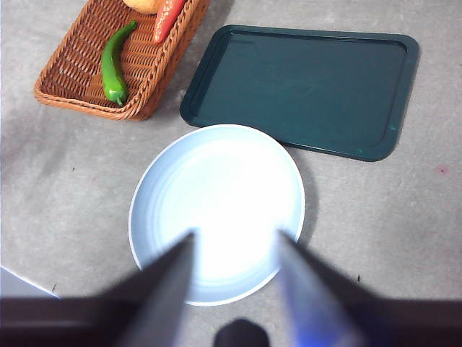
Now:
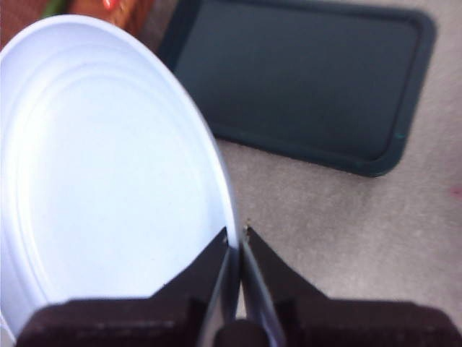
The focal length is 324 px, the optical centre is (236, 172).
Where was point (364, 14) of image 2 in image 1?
[361, 39]
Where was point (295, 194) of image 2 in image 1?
[309, 178]
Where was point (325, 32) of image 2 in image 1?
[330, 55]
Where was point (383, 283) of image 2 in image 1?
[385, 245]
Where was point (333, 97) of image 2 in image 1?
[338, 102]
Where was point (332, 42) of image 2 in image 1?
[336, 61]
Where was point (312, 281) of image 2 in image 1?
[325, 246]
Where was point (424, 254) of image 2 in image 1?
[418, 220]
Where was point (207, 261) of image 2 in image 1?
on the gripper
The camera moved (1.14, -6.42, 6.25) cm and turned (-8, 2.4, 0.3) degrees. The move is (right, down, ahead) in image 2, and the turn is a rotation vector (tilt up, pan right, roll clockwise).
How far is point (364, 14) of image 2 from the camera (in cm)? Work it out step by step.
In image 1: (361, 39)
Lens distortion: small
Without the rotation = (361, 39) rotated by (8, -2.4, -0.3) degrees = (353, -15)
Disparity in y = -15 − 14 = -29 px
Pixels from centre = -15 − 172 = -187 px
Depth = (focal length × move down − pixels from centre × move ahead) / disparity = (324 × (-6.42) − (-187) × 6.25) / (-29) = (-2080.08 − (-1168.75)) / (-29) = -911.33 / (-29) = 31.4 cm
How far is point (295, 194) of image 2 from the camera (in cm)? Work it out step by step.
In image 1: (309, 178)
Lens distortion: small
Without the rotation = (309, 178) rotated by (8, -2.4, -0.3) degrees = (295, 132)
Disparity in y = 132 − 194 = -62 px
Pixels from centre = 132 − 172 = -40 px
Depth = (focal length × move down − pixels from centre × move ahead) / disparity = (324 × (-6.42) − (-40) × 6.25) / (-62) = (-2080.08 − (-250)) / (-62) = -1830.08 / (-62) = 29.5 cm
